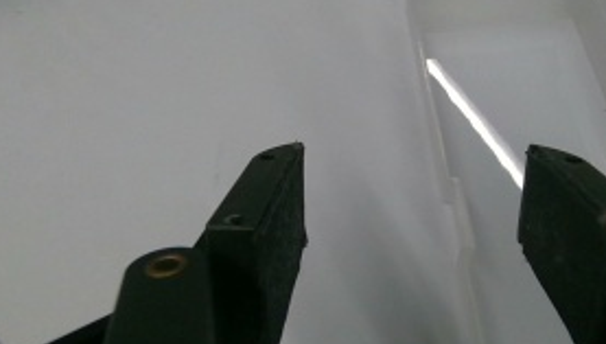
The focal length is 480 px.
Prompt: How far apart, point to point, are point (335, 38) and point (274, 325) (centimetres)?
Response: 14.2 cm

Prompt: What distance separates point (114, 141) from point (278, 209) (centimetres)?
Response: I get 12.7 cm.

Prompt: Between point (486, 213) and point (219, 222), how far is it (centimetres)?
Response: Close to 11.0 cm.

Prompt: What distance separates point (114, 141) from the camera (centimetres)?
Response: About 18.9 cm.

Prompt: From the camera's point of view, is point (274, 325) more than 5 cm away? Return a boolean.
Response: true

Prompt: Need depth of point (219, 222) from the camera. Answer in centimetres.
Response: Estimated at 7.3 cm.

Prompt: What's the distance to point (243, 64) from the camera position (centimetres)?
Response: Estimated at 19.6 cm.

